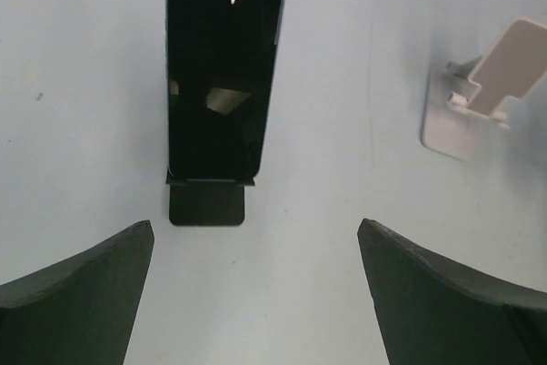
The black phone at pixel [223, 25] closer than 280mm to the fingertips? yep
